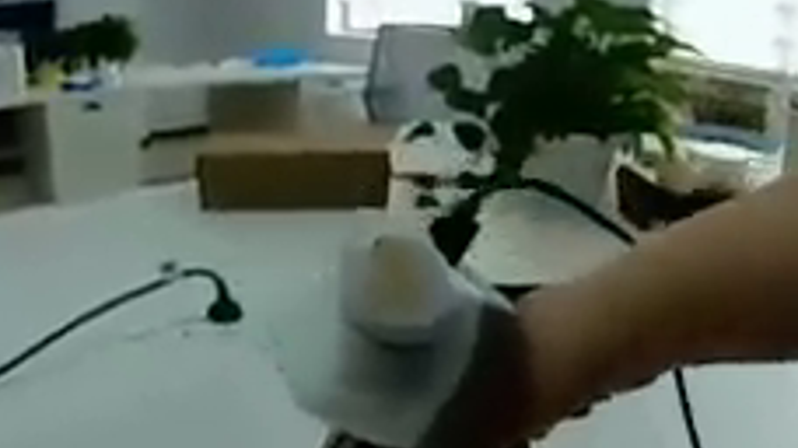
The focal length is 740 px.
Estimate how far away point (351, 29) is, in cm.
435.4
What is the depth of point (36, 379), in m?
0.623
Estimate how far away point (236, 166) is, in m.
1.117
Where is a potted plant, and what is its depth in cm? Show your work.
Position in the image: (579, 85)
Edge pixels: (511, 11), (580, 198)
Apparent span = √((580 − 511)² + (198 − 11)²) = 199 px
True span ≈ 31.4 cm
Distance from the camera = focal length × true span ÷ apparent span = 740 × 31.4 ÷ 199 = 116.8 cm
